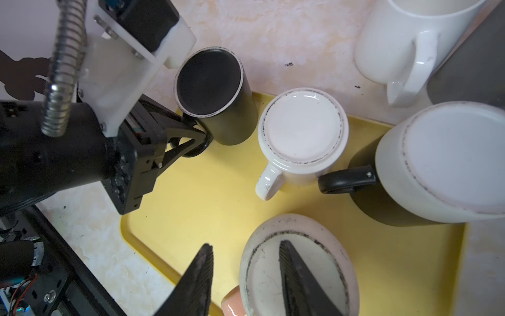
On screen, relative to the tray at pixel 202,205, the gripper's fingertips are lower.
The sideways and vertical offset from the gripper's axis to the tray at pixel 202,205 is 58 millimetres left and 94 millimetres down.
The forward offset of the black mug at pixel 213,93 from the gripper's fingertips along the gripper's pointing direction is 132 millimetres.
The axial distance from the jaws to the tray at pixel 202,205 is 132 millimetres.
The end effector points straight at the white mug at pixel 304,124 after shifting 57 millimetres right and 34 millimetres up.
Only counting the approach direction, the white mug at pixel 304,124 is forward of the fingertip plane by 94 millimetres.
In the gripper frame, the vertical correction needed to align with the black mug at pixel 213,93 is 53 millimetres up.
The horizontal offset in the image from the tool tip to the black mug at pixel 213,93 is 31 millimetres left.
